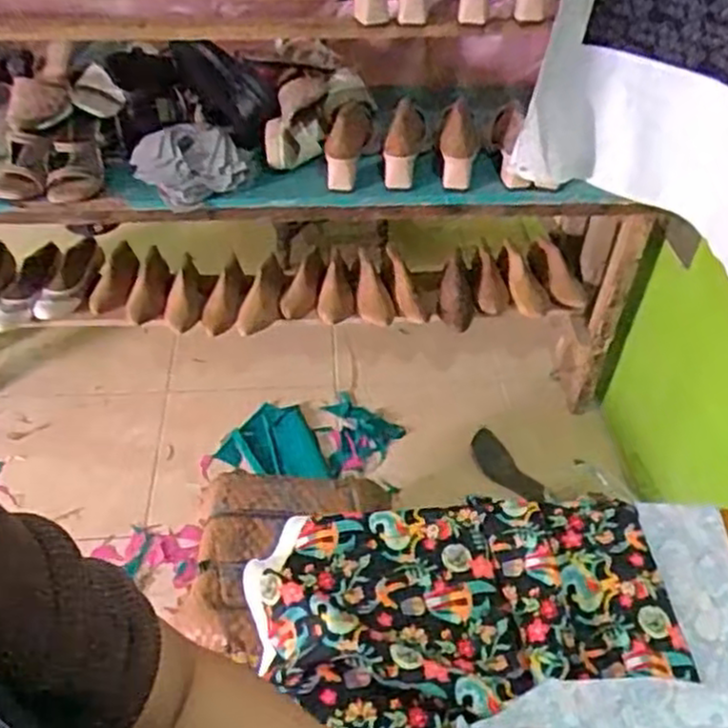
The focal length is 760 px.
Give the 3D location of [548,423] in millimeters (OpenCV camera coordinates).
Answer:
(424, 137, 1752)

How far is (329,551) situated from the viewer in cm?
69.5

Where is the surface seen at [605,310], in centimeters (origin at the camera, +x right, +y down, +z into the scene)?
(48.2, -10.7, 152.1)

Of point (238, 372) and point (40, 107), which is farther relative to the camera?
point (238, 372)

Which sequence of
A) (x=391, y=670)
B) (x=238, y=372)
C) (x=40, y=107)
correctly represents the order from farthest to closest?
(x=238, y=372), (x=40, y=107), (x=391, y=670)

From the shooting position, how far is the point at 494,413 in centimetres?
180.1

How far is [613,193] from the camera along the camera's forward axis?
4.412 ft

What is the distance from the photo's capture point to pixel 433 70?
60.15 inches

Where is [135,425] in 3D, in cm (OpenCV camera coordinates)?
(-50.1, 13.5, 167.3)

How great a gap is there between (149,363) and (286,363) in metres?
0.302

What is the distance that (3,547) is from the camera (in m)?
0.291

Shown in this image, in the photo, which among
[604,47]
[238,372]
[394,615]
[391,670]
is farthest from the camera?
[238,372]

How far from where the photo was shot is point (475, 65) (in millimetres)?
1510

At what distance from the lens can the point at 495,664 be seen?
0.629 meters

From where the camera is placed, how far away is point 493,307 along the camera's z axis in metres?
1.619

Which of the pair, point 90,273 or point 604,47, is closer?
point 604,47

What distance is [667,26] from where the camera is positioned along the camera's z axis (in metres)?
1.184

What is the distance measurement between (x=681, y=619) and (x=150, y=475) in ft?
4.003

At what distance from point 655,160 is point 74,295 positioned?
1.124 metres

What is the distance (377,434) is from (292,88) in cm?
73.8

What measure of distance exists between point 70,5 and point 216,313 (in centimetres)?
62.3

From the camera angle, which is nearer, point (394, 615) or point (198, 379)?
point (394, 615)

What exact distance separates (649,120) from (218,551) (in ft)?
3.247
